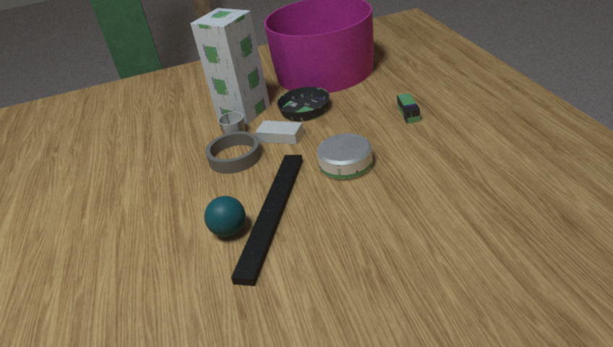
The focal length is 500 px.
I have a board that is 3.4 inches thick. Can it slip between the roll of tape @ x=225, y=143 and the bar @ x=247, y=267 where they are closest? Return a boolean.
False
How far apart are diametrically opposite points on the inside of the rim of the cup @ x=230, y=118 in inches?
1.7 inches
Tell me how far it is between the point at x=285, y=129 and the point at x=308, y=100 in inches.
5.3 inches
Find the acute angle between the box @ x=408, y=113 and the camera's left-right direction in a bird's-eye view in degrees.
83°
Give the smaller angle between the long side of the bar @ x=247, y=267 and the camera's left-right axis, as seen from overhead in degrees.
77°
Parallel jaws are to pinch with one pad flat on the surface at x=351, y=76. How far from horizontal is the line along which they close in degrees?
5°
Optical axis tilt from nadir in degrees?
54°
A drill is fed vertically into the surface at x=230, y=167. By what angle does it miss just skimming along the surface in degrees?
0°
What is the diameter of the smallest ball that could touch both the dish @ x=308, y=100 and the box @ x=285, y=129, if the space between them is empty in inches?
1.2 inches
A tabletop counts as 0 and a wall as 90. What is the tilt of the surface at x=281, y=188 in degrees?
0°
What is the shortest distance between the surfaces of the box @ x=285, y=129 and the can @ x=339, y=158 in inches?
2.7 inches
